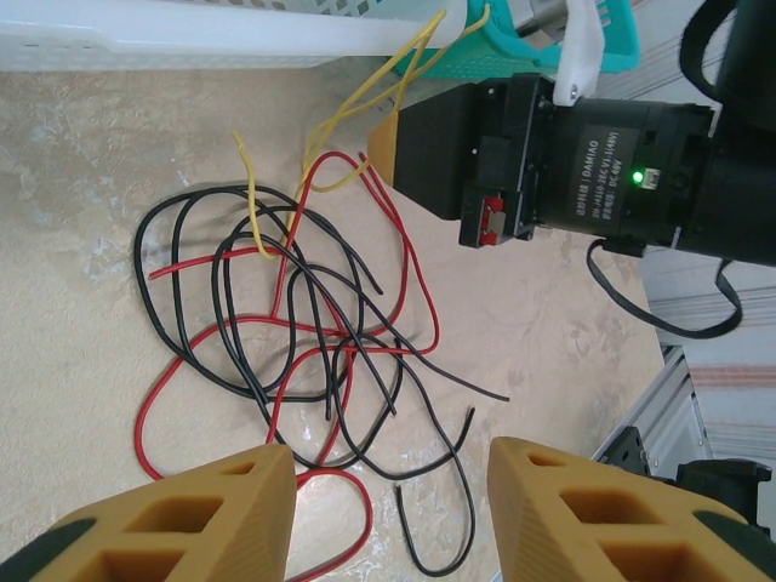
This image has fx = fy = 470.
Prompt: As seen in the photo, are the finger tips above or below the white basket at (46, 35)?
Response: The finger tips appear below the white basket at (46, 35) in the photo.

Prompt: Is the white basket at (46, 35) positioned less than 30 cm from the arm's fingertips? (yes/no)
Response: yes

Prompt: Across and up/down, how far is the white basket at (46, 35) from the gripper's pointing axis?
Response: It's 10.0 cm to the left and 7.8 cm up.

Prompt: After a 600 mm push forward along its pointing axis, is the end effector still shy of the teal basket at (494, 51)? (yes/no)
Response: no

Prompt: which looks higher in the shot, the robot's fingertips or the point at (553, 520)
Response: In the shot, the robot's fingertips appear higher than the point at (553, 520).

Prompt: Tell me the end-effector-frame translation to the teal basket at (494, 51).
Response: Using the gripper's own axes, the move from the fingertips to the teal basket at (494, 51) is 6.6 cm to the right, 7.6 cm up and 25.7 cm forward.

